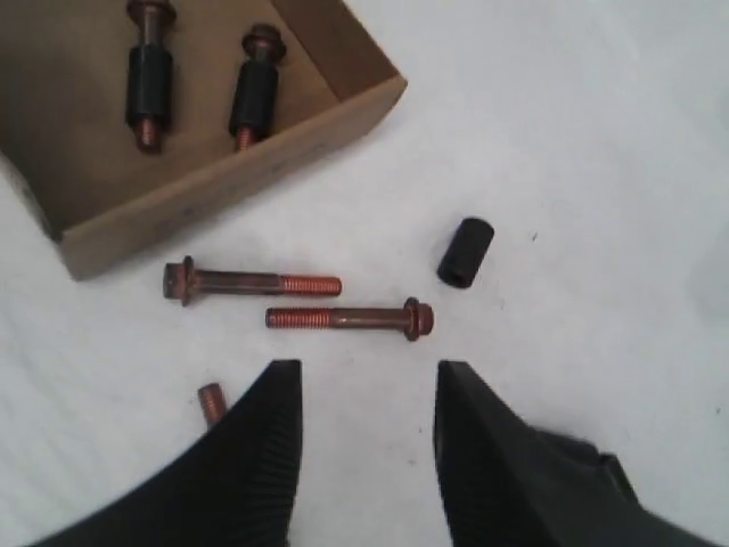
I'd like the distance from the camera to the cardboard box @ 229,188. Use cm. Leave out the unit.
22.0

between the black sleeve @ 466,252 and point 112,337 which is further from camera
black sleeve @ 466,252

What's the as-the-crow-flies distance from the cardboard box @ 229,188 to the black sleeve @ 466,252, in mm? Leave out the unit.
117

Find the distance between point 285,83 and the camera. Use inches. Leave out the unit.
10.7

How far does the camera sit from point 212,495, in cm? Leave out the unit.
6.9

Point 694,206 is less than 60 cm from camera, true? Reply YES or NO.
YES.

